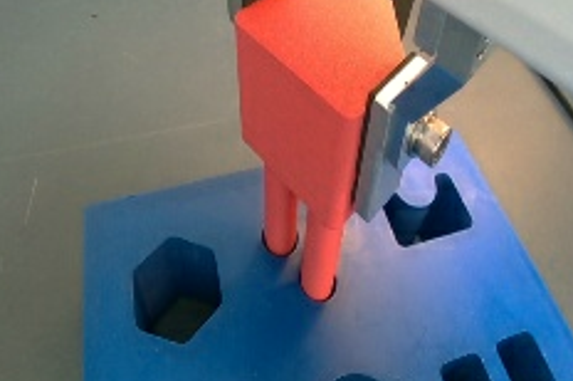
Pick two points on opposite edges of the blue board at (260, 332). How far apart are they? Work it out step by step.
Real size: about 23.4 cm
Opposite edges: (85, 332), (569, 332)
Apparent size = 569 - 85 = 484 px
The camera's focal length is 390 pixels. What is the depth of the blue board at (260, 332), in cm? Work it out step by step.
Depth = focal length * real size / apparent size = 390 * 23.4 / 484 = 18.9 cm
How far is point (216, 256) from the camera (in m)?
0.20
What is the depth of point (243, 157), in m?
0.29
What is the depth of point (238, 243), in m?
0.20
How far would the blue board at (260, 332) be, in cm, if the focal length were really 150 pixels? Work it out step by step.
Depth = focal length * real size / apparent size = 150 * 23.4 / 484 = 7.3 cm
